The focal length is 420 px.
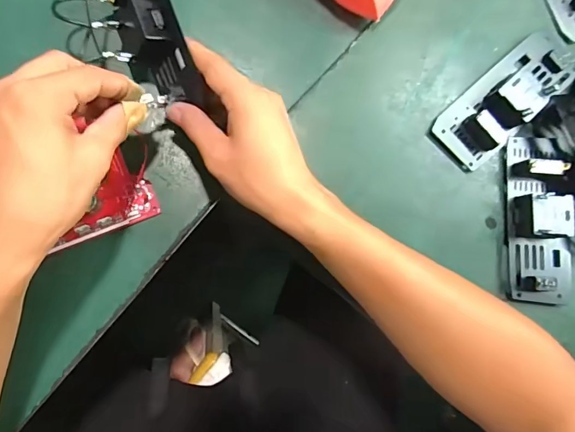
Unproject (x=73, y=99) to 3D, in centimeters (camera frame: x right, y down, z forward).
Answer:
(-12.0, -6.5, 22.6)

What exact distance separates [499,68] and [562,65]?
0.168 ft

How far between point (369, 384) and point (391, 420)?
0.064 metres

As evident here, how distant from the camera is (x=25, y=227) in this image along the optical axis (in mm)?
212

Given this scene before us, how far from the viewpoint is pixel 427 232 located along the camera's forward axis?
36.9 centimetres

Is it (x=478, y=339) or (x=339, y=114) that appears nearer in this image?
(x=478, y=339)

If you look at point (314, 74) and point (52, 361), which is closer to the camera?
point (52, 361)

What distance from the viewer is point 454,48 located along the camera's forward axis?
0.387m

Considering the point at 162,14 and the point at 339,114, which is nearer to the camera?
the point at 162,14

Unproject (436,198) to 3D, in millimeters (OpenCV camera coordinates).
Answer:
(129, -16, 372)

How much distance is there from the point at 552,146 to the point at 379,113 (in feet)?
0.518

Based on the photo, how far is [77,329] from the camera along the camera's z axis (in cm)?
31.5

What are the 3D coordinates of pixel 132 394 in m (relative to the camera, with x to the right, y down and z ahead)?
(-0.189, 0.218, 0.500)

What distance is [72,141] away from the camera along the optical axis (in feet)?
0.745

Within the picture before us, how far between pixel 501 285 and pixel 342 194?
0.155 m

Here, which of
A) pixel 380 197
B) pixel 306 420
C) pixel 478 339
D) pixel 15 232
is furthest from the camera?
pixel 306 420

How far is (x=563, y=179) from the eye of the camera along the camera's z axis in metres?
0.383

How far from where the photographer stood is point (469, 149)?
376 millimetres

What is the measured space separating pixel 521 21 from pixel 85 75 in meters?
0.376

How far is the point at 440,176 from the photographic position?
0.371m

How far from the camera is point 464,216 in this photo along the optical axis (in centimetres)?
37.5

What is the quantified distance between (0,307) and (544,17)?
486 mm

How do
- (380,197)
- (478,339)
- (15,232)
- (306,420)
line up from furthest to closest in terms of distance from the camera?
(306,420) → (380,197) → (478,339) → (15,232)
